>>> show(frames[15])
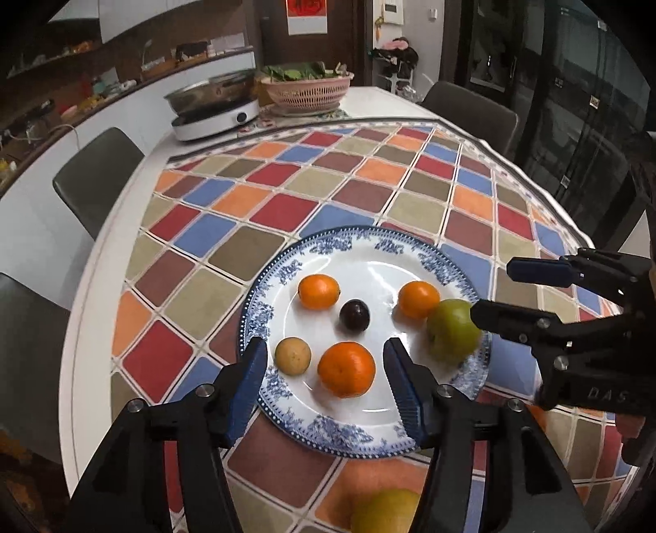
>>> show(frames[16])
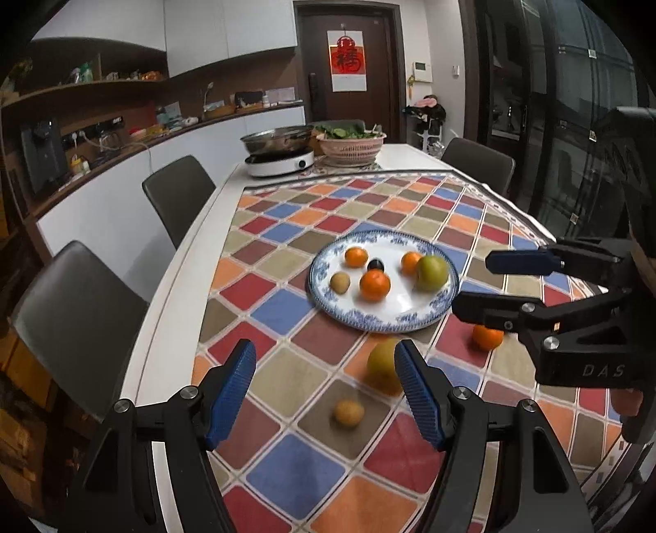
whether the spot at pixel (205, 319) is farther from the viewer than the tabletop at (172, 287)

No.

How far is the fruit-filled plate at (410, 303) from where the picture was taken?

0.317m.

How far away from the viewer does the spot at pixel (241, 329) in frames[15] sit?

0.199m.

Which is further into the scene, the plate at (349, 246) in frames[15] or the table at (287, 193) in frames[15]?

The table.

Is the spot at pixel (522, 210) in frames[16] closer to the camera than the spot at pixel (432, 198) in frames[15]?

No.

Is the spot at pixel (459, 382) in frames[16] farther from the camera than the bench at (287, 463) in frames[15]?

Yes.

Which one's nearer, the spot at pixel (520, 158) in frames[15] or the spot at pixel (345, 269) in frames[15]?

The spot at pixel (345, 269) in frames[15].

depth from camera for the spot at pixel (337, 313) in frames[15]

0.217m.

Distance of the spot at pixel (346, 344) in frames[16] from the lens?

0.284m.

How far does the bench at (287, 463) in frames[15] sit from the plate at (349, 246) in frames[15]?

0.207m.

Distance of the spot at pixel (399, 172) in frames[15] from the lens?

0.365m.

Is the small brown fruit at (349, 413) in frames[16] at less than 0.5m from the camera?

Yes.

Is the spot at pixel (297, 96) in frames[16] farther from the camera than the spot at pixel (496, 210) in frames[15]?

Yes.

